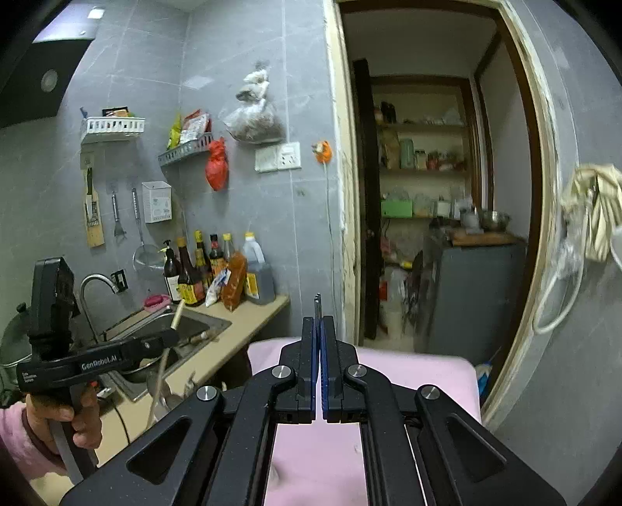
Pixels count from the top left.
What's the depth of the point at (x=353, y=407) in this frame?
The point at (x=353, y=407) has a depth from the camera of 6.6 cm.
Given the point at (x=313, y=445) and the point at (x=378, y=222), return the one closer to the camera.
Checking the point at (x=313, y=445) against the point at (x=378, y=222), the one with less depth is the point at (x=313, y=445).
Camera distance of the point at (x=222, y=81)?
The scene depth at the point at (x=222, y=81) is 72.4 cm.
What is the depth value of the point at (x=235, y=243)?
The scene depth at the point at (x=235, y=243) is 92.6 cm.
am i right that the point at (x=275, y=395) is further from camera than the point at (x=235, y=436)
Yes
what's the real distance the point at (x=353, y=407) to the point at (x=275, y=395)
The 3D distance between the point at (x=353, y=407) and the point at (x=275, y=395) comes to 2.6 cm.
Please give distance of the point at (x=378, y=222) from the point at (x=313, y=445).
The direct distance between the point at (x=378, y=222) and the point at (x=313, y=445) works out to 144.1 cm.
